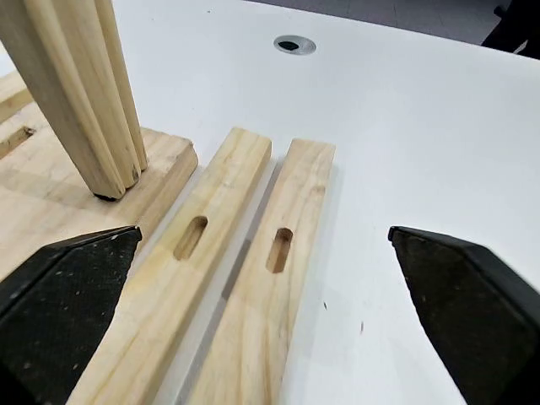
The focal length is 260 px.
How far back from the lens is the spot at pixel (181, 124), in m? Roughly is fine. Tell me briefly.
The z-distance from the camera to the spot at pixel (181, 124) is 0.22m.

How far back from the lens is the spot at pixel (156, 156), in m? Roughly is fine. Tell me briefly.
The z-distance from the camera to the spot at pixel (156, 156) is 0.19m.

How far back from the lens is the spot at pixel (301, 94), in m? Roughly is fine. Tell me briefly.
The z-distance from the camera to the spot at pixel (301, 94) is 0.26m.

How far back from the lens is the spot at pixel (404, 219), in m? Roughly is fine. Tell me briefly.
The z-distance from the camera to the spot at pixel (404, 219) is 0.18m.

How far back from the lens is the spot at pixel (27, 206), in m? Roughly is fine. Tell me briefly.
The z-distance from the camera to the spot at pixel (27, 206) is 0.15m.

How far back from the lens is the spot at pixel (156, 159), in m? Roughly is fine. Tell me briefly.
The z-distance from the camera to the spot at pixel (156, 159) is 0.19m.

